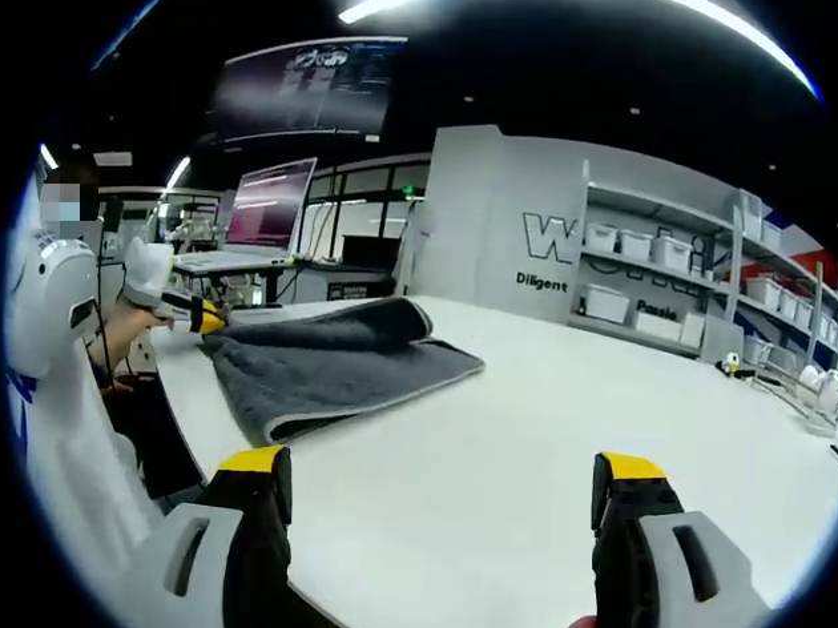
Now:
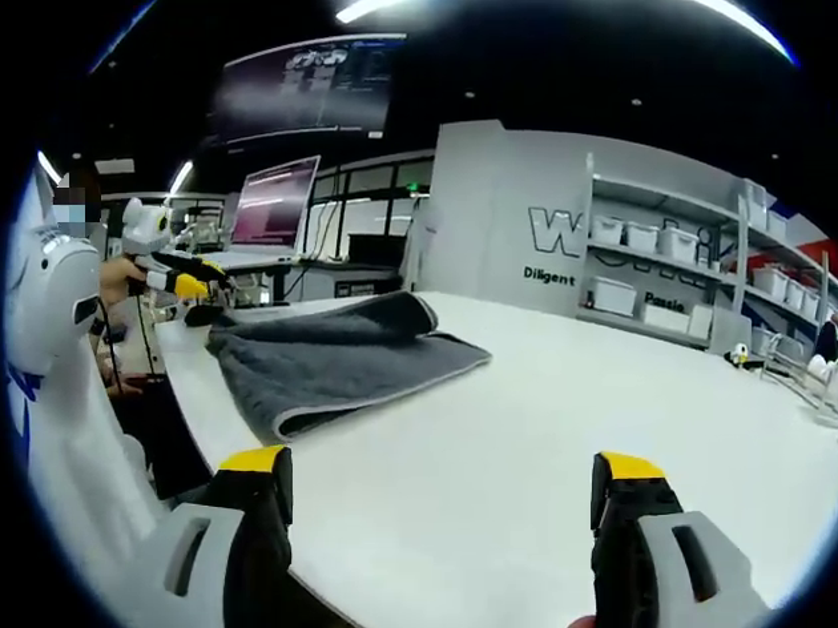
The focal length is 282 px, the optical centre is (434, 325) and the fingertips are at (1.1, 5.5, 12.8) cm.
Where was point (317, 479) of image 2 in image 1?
[311, 484]
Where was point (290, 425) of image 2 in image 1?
[281, 431]
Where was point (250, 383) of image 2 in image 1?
[243, 387]
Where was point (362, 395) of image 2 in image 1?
[354, 403]
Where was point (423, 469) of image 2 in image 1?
[416, 476]
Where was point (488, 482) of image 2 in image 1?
[482, 489]
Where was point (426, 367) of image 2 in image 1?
[419, 375]
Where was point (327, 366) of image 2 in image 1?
[320, 372]
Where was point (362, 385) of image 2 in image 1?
[354, 391]
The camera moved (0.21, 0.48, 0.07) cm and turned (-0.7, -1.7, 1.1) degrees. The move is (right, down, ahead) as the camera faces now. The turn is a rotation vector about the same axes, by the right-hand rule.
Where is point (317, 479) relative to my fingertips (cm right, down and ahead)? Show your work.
In image 1: (311, 484)
Lens distortion: too large to triangulate
Depth ≈ 16.3 cm
Right of the camera ≈ -8.2 cm
Down from the camera ≈ 10.7 cm
Offset = (right, down, depth) - fingertips = (-8.2, 10.7, 16.3) - (1.1, 5.5, 12.8) = (-9.3, 5.2, 3.5) cm
If I closed now, would that point be between the fingertips? no
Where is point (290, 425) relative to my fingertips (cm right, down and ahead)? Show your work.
In image 1: (281, 431)
Lens distortion: too large to triangulate
Depth ≈ 20.9 cm
Right of the camera ≈ -12.4 cm
Down from the camera ≈ 8.6 cm
Offset = (right, down, depth) - fingertips = (-12.4, 8.6, 20.9) - (1.1, 5.5, 12.8) = (-13.5, 3.1, 8.1) cm
If I closed now, would that point be between the fingertips? no
